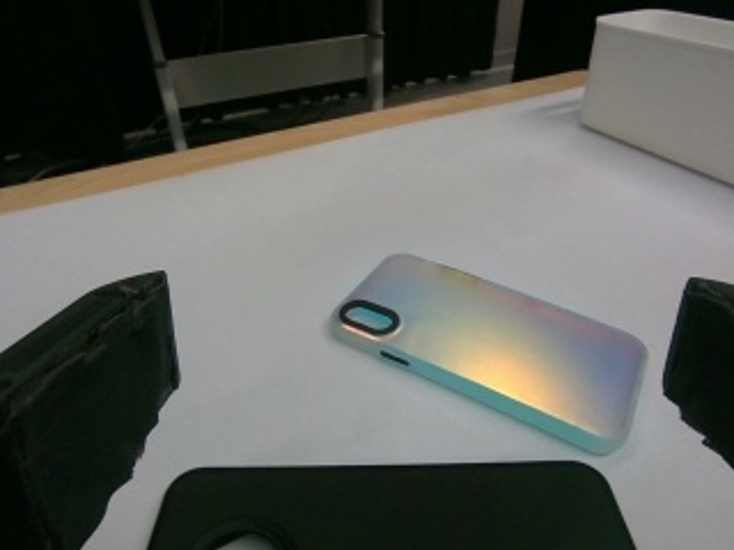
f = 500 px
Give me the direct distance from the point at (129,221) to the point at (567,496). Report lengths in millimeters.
It comes to 316mm.
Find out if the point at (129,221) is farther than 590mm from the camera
no
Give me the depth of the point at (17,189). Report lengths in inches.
Estimated at 16.9in.
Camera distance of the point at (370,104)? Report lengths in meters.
I'd say 1.932m.
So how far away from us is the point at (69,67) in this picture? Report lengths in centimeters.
About 146.3cm.
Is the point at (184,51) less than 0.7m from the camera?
no
